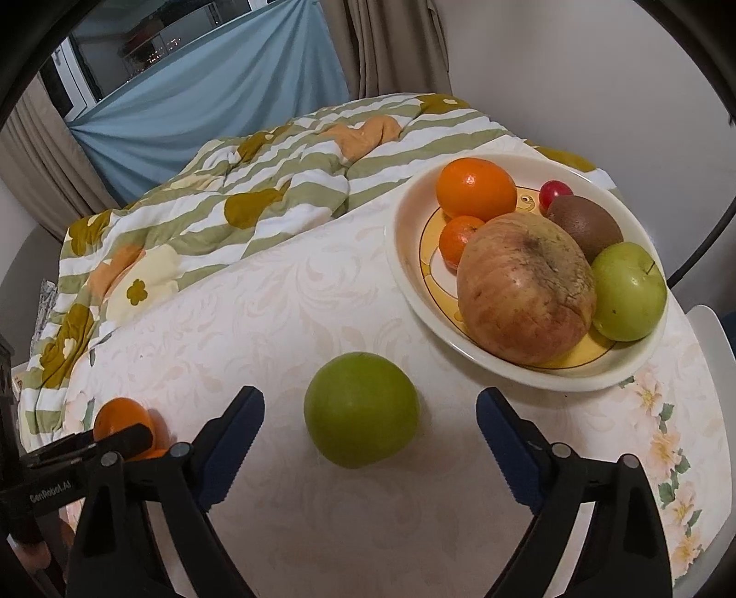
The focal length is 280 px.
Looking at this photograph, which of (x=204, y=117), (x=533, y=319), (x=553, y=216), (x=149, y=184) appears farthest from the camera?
(x=149, y=184)

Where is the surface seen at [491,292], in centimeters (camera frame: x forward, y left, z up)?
(10.2, -4.7, 0.9)

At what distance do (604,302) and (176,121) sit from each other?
1.561 meters

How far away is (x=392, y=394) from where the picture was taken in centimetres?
10.7

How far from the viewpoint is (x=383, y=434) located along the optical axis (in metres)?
0.102

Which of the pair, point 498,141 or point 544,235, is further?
point 498,141

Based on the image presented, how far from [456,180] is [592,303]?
11.5 centimetres

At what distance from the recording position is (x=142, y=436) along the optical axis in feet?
0.424

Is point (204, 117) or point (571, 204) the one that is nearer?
point (571, 204)

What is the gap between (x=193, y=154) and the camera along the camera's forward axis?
1031 millimetres

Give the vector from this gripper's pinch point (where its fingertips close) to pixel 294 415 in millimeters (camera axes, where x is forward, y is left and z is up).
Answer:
(24, 45, -22)

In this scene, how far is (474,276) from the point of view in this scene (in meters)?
0.108

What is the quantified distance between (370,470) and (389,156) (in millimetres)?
683

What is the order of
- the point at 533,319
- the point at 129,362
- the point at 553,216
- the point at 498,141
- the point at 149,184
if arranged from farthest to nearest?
the point at 149,184 > the point at 498,141 > the point at 129,362 > the point at 553,216 > the point at 533,319

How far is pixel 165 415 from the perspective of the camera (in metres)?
0.167

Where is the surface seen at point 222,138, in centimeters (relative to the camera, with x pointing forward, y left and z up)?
(95.5, 65.6, 78.9)

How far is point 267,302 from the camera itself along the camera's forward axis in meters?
0.200

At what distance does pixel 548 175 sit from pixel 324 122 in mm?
845

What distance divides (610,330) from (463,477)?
0.361 ft

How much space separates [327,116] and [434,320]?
1.029 m

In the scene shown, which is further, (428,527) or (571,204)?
(571,204)

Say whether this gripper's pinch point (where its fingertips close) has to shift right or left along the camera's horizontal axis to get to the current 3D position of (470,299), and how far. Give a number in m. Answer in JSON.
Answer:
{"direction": "right", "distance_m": 0.041}

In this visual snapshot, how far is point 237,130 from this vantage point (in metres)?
1.038

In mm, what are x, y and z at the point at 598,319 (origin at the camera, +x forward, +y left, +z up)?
(114, -123, -2)

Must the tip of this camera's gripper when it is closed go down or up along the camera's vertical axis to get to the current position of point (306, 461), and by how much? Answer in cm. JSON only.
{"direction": "down", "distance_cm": 4.4}

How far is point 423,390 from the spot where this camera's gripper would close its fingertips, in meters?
0.034

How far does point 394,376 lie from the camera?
11.3cm
